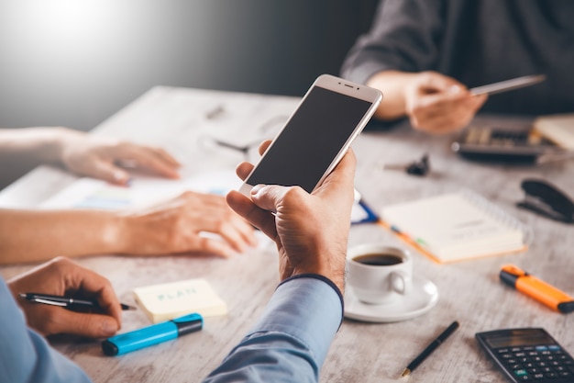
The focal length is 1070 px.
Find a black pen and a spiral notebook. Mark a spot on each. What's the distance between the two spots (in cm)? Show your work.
Black pen: at (64, 301), depth ~ 108.3 cm
Spiral notebook: at (456, 226), depth ~ 131.1 cm
Gap across the image ~ 43.7 cm
Depth gap = 131.1 - 108.3 = 22.8 cm
Distance = sqrt(gap across the image**2 + depth gap**2) = sqrt(43.7**2 + 22.8**2) = 49.3 cm
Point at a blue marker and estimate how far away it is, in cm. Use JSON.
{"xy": [152, 334], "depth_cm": 109.0}
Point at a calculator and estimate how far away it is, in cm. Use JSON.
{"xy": [502, 144], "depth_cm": 154.5}
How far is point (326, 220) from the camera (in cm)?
100.1
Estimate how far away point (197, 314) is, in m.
1.128
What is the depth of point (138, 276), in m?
1.222
